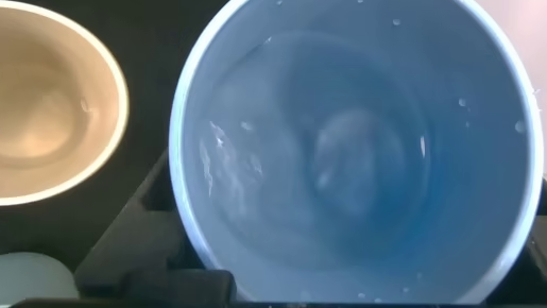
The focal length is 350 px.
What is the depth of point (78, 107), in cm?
22.1
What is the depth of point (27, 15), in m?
0.134
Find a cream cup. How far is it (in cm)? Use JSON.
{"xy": [28, 117], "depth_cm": 21.1}
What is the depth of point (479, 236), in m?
0.082
